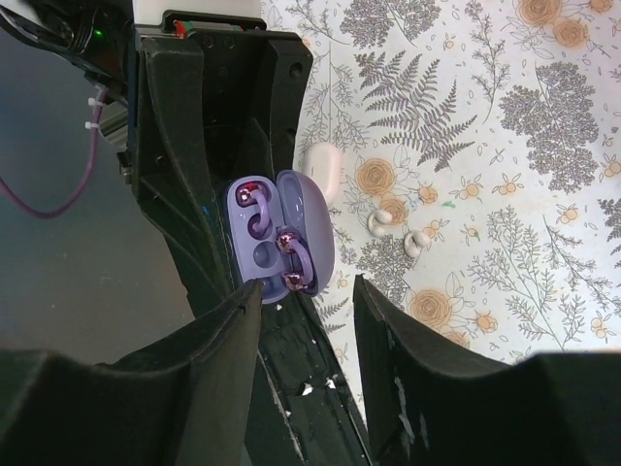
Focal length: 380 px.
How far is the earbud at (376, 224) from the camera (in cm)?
38.0
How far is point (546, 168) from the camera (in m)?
0.374
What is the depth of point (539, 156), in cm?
37.6
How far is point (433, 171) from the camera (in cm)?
39.3
